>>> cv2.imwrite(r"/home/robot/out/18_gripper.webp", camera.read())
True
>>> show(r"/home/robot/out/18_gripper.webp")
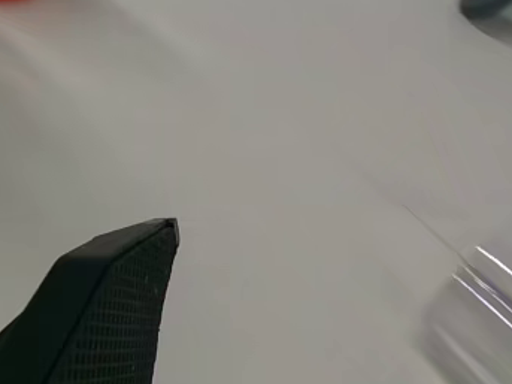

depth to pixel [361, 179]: 324 millimetres
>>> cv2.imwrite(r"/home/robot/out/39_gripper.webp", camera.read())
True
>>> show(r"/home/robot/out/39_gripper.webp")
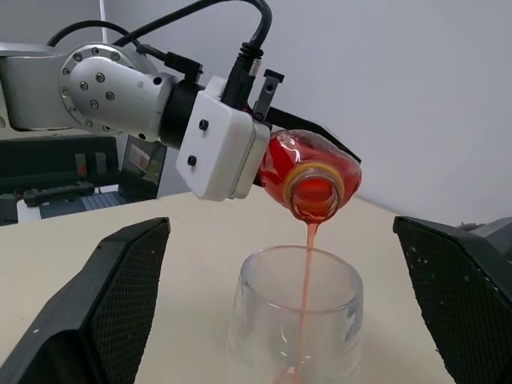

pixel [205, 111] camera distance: 171 millimetres
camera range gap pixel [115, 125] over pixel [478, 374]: 156 millimetres
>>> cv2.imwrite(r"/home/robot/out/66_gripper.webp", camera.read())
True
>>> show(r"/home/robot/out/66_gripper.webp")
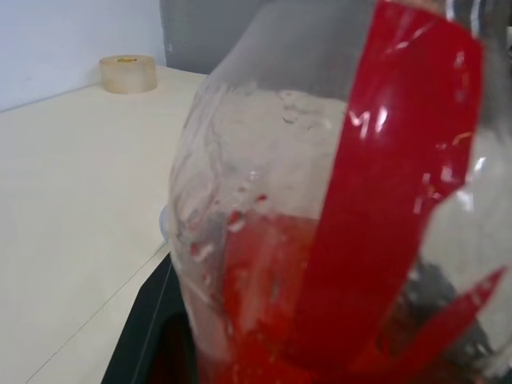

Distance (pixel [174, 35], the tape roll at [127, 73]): 247 millimetres
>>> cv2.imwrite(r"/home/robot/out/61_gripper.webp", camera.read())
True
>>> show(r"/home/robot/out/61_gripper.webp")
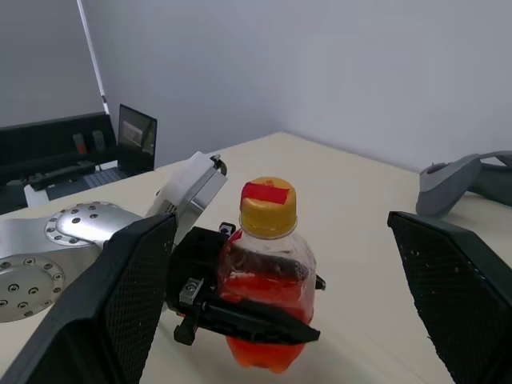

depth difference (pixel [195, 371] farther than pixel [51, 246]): 81 millimetres
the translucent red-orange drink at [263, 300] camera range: 184 millimetres
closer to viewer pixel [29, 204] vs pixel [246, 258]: pixel [246, 258]
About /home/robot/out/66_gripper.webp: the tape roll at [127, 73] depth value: 588 millimetres
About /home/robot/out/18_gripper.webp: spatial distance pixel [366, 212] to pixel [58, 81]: 181 millimetres
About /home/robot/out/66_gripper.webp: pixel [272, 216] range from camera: 73 millimetres
